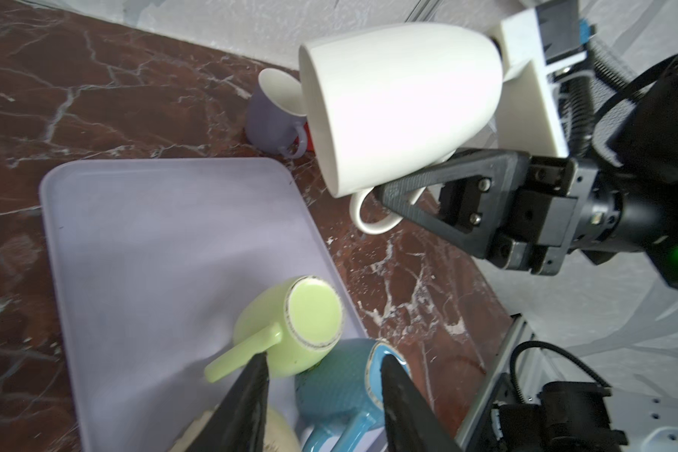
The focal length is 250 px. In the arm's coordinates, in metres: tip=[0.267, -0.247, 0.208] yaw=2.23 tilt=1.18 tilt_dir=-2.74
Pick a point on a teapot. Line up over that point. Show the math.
Teapot: pixel (283, 433)
Where the gripper would land: (207, 406)
Error right in the picture ~ 0.037 m
Error up in the picture ~ -0.017 m
Picture right, in the arm's axes = (cos(yaw), sin(yaw)) = (cos(2.23), sin(2.23)) = (-0.612, 0.790)
Picture up, in the arm's axes = (-sin(yaw), cos(yaw)) = (-0.790, -0.612)
Move = error right * picture right + error up * picture up = 0.037 * (-0.612, 0.790) + (-0.017) * (-0.790, -0.612) = (-0.009, 0.040) m
New position = tip + move = (0.267, -0.247) + (-0.009, 0.040) = (0.258, -0.207) m
Length of the move = sqrt((-0.009)**2 + 0.040**2) = 0.041 m
Lined up to begin with (within 0.02 m)? 0.041 >= 0.02, so no
